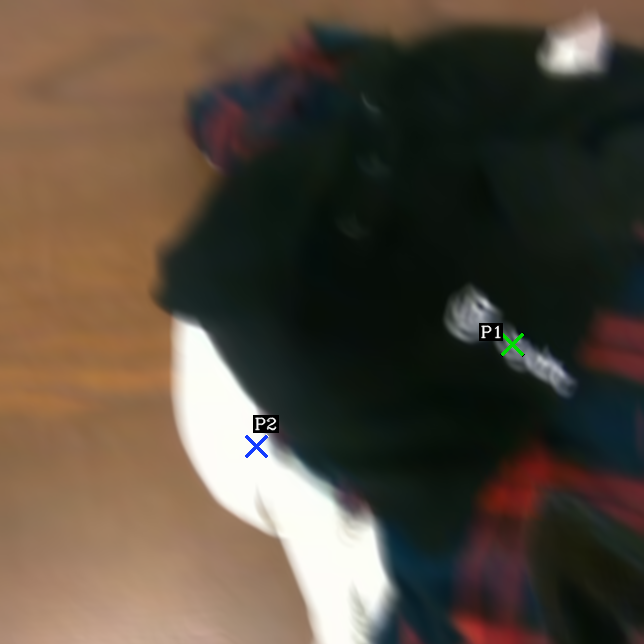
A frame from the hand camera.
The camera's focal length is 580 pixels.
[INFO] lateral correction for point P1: right
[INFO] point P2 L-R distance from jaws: 7 millimetres right
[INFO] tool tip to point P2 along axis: 196 millimetres
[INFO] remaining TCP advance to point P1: 169 millimetres
